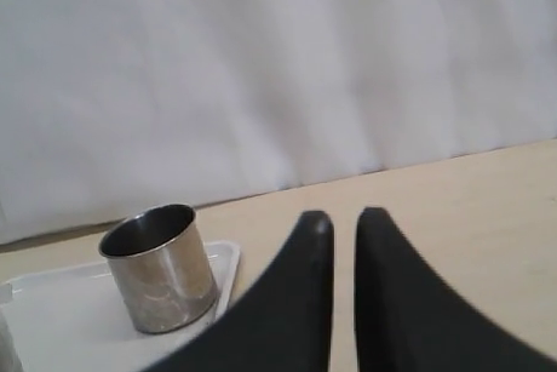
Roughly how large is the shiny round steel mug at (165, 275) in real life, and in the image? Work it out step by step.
True span ~ 10.9 cm
Endpoints: (140, 215), (186, 324)
Apparent span = sqrt((186 - 140)**2 + (324 - 215)**2) = 118 px
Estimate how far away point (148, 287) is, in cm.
49.8
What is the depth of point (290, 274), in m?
0.089
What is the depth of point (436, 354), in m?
0.066
